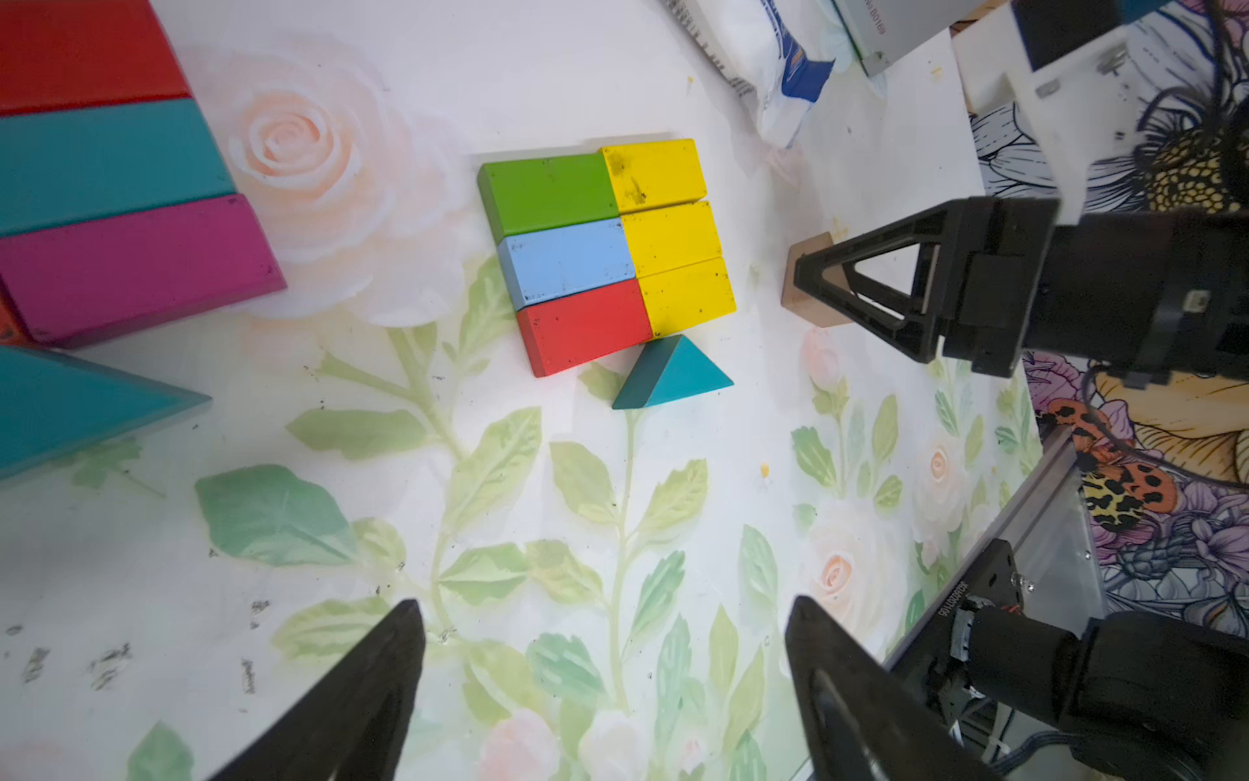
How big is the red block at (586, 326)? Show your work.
Real size ≈ 6.2 cm
Edge pixels: (525, 344), (645, 309)
Size in pixels = √((645 − 525)² + (344 − 309)²) = 125 px
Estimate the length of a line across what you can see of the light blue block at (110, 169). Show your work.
Real size ≈ 3.1 cm
Edge pixels: (102, 107), (117, 215)
Size in pixels = √((117 − 102)² + (215 − 107)²) = 109 px
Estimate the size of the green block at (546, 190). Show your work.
Real size ≈ 6.2 cm
Edge pixels: (484, 204), (609, 177)
Size in pixels = √((609 − 484)² + (204 − 177)²) = 128 px
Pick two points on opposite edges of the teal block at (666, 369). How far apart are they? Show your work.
Real size ≈ 3.1 cm
Edge pixels: (659, 340), (674, 400)
Size in pixels = √((674 − 659)² + (400 − 340)²) = 62 px
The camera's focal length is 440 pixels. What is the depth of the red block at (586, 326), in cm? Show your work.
Distance = focal length × real size / size in pixels = 440 × 6.2 / 125 = 21.8 cm
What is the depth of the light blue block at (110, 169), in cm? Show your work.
Distance = focal length × real size / size in pixels = 440 × 3.1 / 109 = 12.5 cm
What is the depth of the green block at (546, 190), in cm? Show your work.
Distance = focal length × real size / size in pixels = 440 × 6.2 / 128 = 21.3 cm
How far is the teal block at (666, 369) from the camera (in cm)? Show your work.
Distance = focal length × real size / size in pixels = 440 × 3.1 / 62 = 22.0 cm
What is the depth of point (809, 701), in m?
0.089
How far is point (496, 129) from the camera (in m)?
0.204
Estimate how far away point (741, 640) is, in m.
0.255
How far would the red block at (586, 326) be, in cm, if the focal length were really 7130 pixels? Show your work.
Distance = focal length × real size / size in pixels = 7130 × 6.2 / 125 = 353.6 cm
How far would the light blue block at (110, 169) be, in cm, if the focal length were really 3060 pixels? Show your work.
Distance = focal length × real size / size in pixels = 3060 × 3.1 / 109 = 87.0 cm
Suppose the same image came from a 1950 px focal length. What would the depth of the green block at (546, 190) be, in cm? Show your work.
Distance = focal length × real size / size in pixels = 1950 × 6.2 / 128 = 94.5 cm
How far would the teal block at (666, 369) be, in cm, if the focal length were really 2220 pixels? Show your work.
Distance = focal length × real size / size in pixels = 2220 × 3.1 / 62 = 111.0 cm
